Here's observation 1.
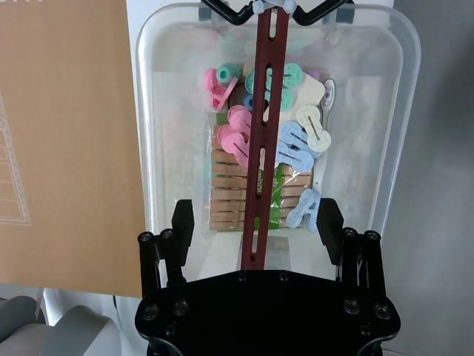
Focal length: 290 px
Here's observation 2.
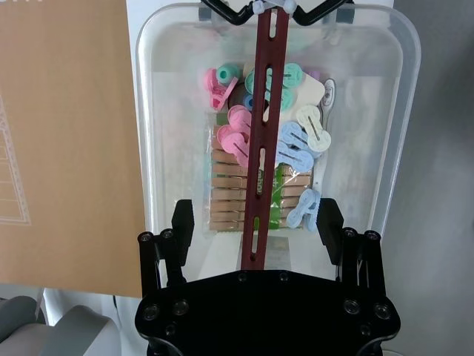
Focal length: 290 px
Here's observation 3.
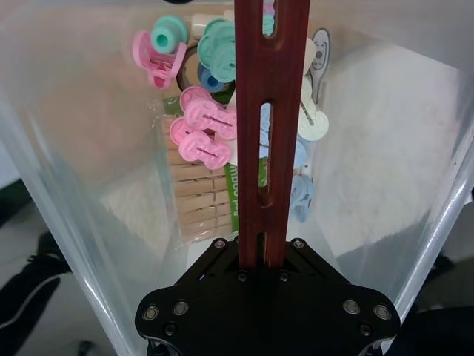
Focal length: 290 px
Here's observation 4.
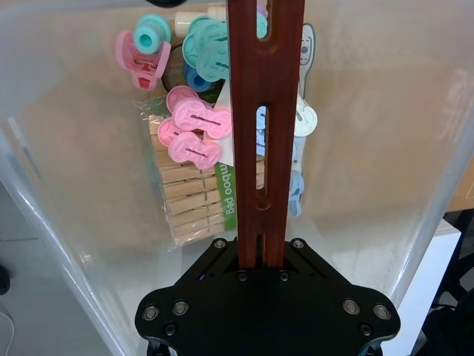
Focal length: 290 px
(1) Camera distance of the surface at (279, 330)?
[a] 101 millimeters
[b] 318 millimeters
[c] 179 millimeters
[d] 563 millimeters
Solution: [a] 101 millimeters
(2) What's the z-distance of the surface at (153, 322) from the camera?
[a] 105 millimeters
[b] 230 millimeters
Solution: [a] 105 millimeters
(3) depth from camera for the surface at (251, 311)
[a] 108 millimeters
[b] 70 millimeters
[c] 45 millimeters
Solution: [a] 108 millimeters
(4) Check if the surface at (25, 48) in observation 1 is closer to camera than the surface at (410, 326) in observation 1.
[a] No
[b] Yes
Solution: [b] Yes
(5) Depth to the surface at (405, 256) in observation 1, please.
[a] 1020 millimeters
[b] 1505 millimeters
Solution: [a] 1020 millimeters
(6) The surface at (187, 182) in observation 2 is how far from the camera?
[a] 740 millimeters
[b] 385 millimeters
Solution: [b] 385 millimeters
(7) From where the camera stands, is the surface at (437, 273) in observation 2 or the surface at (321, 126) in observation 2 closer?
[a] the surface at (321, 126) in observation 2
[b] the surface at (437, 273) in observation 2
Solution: [a] the surface at (321, 126) in observation 2
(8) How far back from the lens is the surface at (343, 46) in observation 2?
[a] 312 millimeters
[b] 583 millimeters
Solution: [a] 312 millimeters
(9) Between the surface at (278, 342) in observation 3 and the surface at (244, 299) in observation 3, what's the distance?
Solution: 20 millimeters
